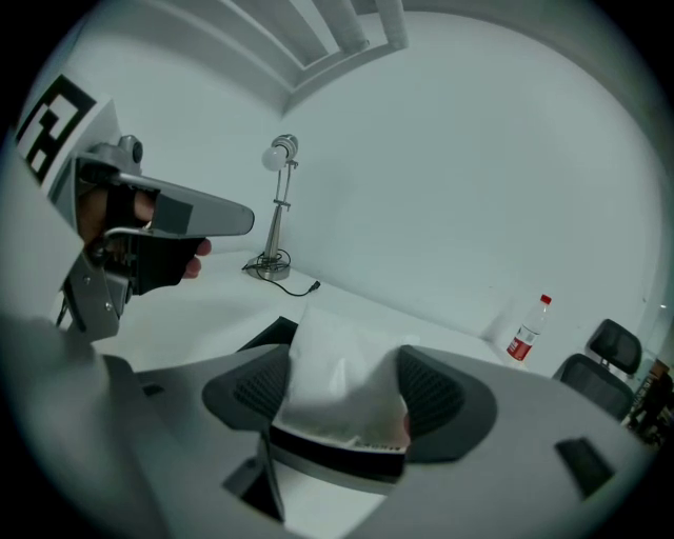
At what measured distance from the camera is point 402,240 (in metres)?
0.482

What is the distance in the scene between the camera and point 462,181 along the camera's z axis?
37.9 centimetres

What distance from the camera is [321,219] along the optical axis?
0.582 m

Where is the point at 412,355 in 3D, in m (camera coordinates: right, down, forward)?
(0.038, 0.046, 0.073)

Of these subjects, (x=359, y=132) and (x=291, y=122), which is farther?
(x=291, y=122)

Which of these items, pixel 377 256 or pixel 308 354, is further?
pixel 377 256

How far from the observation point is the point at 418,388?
0.062 meters

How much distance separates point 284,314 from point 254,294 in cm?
11.4

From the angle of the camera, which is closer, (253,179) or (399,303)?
(399,303)

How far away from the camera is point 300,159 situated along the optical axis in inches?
22.93

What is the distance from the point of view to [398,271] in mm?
502

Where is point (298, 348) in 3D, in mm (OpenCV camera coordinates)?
(-26, 52, 93)

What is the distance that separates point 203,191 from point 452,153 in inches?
34.23

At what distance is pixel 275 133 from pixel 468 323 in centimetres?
113.8

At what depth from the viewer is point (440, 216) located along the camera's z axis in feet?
1.395

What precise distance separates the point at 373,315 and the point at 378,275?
5.65 inches

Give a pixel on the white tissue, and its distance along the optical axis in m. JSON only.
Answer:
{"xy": [334, 353], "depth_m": 0.089}

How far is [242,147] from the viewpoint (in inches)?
20.23
